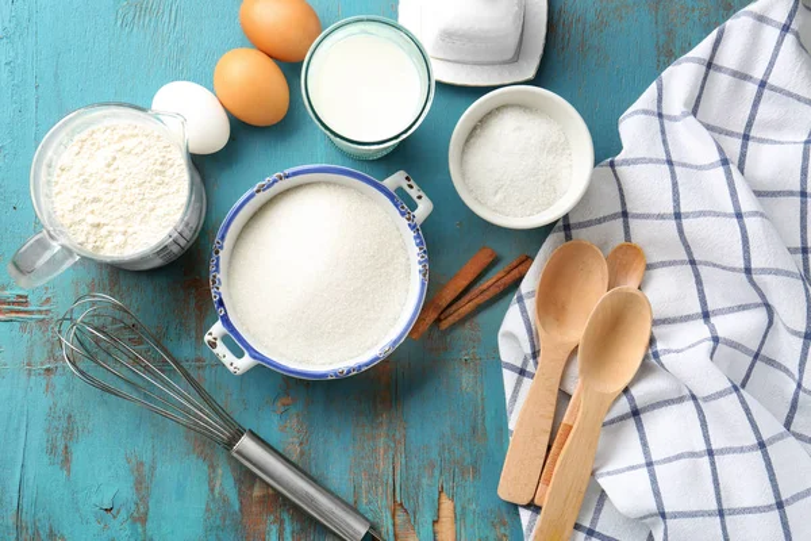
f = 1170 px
Q: How far is the white ceramic bowl at pixel (557, 115) from me, looking through this camera? Answer in millimeters. A rough figure will do. Answer in JSON.
A: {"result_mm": 815}
Q: How far back from the lens is the point at (410, 221)? Answer in millimeters. A rough figure will do. Answer in JSON.
A: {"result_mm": 807}
Q: please estimate depth for the whisk wire loop
Answer in millimeters. A rough figure will do. Answer in JSON.
A: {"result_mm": 850}
Q: What distance separates the glass jar of flour from the camera? Answer in millimeters. A rough figure will do. Answer in JSON.
A: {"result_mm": 783}
